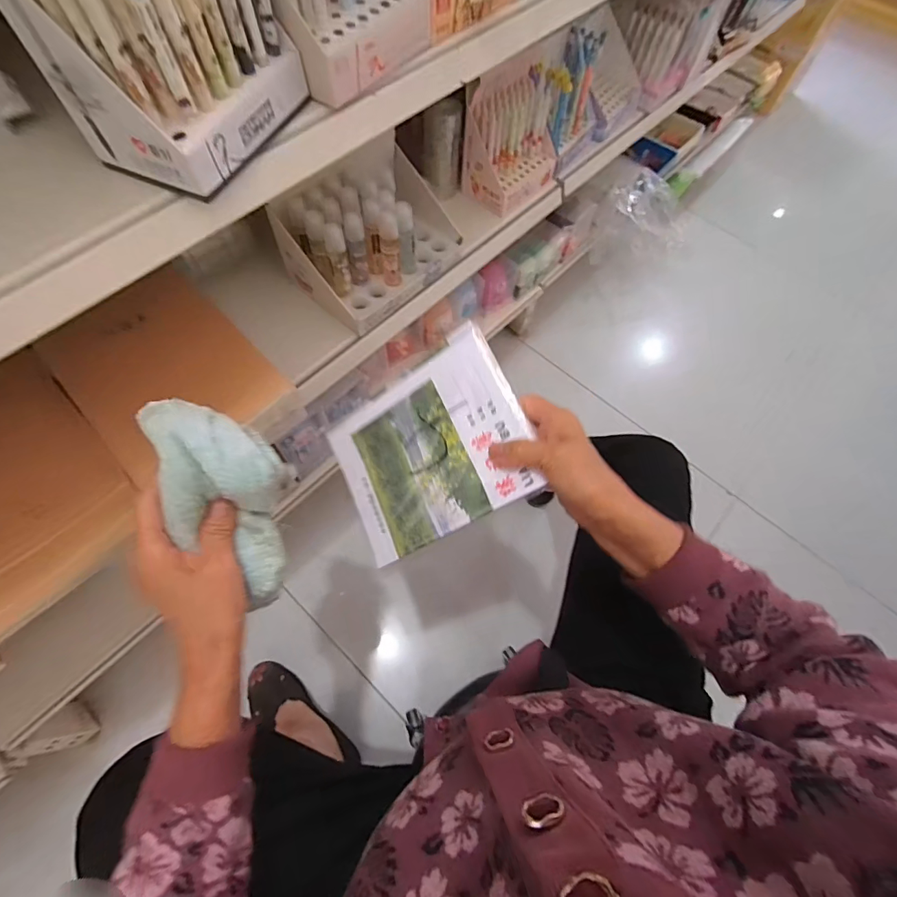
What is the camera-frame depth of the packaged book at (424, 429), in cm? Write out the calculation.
Opposite edges: (346, 484), (518, 401)
Real size across the line of sight ≈ 17.6 cm
Size in pixels = √((518 - 346)² + (484 - 401)²) = 191 px
Focal length ≈ 450 px
Distance from the camera = focal length × real size / size in pixels = 450 × 17.6 / 191 = 41.5 cm
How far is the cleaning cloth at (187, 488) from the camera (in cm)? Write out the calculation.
Opposite edges: (145, 405), (269, 604)
Real size across the line of sight ≈ 17.4 cm
Size in pixels = √((269 - 145)² + (604 - 405)²) = 234 px
Distance from the camera = focal length × real size / size in pixels = 450 × 17.4 / 234 = 33.5 cm
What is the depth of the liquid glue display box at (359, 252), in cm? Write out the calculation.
Opposite edges: (296, 282), (433, 193)
Real size across the line of sight ≈ 23.1 cm
Size in pixels = √((433 - 296)² + (282 - 193)²) = 163 px
Distance from the camera = focal length × real size / size in pixels = 450 × 23.1 / 163 = 63.8 cm
